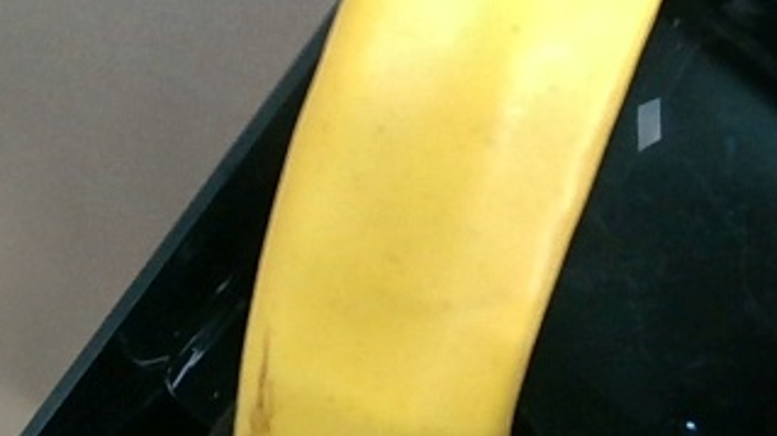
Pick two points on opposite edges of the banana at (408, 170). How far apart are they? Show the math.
Actual size ≈ 3.5 cm
Edge pixels: (289, 143), (581, 211)
Apparent size = sqrt((581 - 289)^2 + (211 - 143)^2) = 300 px
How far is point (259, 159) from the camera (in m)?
0.231
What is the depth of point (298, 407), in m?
0.112
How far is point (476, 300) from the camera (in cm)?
10.7
